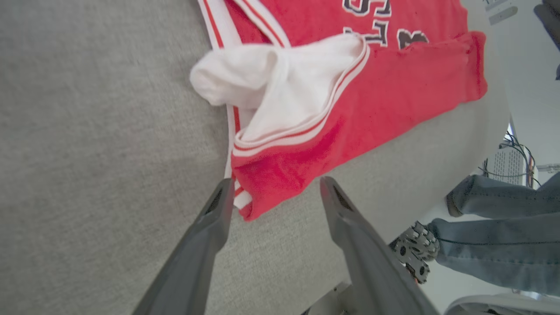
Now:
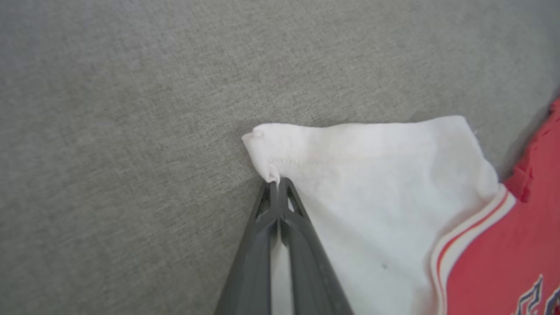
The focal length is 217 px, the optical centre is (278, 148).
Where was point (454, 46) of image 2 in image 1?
out of view
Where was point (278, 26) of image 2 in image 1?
out of view
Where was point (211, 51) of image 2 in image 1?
out of view
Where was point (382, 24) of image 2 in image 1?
out of view
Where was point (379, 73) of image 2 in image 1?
out of view
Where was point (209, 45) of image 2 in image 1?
out of view
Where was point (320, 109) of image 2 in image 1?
out of view
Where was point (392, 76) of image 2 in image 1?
out of view
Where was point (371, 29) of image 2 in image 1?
out of view
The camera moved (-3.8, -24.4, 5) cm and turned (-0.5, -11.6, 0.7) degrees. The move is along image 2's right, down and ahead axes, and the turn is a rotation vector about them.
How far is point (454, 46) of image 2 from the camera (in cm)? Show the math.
Same point in image 1: out of view, so can't triangulate
Estimated depth ≈ 18.5 cm
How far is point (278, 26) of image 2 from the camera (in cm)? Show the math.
Same point in image 1: out of view, so can't triangulate
Estimated depth ≈ 13.0 cm
